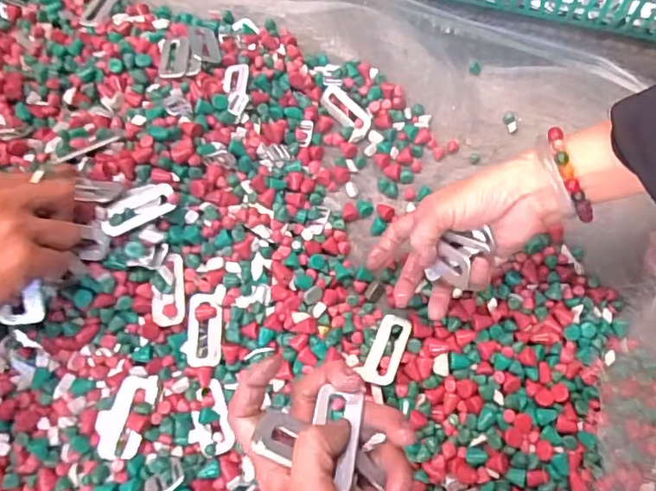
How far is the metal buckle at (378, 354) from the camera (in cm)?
46.0
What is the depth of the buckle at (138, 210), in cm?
44.6
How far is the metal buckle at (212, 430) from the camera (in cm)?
44.7
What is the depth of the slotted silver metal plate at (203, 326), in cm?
46.6
